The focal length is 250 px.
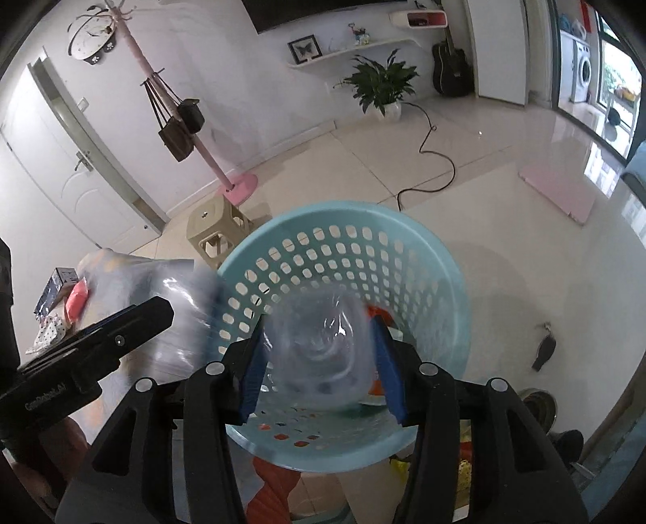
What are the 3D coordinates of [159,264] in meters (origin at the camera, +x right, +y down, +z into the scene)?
(-0.207, 0.003, 0.266)

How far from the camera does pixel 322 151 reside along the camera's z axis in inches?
58.77

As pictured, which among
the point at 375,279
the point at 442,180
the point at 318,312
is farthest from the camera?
the point at 442,180

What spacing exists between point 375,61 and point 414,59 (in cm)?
33.7

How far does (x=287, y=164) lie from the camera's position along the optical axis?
1.535m

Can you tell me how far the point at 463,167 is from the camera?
1.071m

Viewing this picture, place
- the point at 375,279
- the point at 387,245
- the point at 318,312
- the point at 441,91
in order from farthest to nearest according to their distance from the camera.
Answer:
the point at 441,91
the point at 375,279
the point at 387,245
the point at 318,312

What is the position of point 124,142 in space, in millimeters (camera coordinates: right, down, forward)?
(-1329, -807, 1118)

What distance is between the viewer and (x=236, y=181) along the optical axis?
1.592 m

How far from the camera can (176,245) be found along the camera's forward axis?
148.4cm

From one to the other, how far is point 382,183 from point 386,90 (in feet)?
2.055

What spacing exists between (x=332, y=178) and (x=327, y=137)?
1.607ft

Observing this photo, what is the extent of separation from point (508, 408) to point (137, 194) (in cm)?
209.4

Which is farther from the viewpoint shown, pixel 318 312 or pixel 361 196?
pixel 361 196

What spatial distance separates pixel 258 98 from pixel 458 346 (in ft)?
5.498

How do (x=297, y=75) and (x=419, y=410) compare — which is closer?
(x=419, y=410)

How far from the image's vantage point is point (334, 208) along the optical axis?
256 mm

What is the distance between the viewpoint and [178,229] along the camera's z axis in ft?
5.203

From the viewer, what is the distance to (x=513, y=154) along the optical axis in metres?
1.017

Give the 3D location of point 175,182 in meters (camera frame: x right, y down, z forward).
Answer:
(-1.078, -0.583, 1.518)

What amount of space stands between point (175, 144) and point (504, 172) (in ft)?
4.721

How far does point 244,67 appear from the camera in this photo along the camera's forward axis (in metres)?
1.102

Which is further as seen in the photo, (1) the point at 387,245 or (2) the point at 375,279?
(2) the point at 375,279
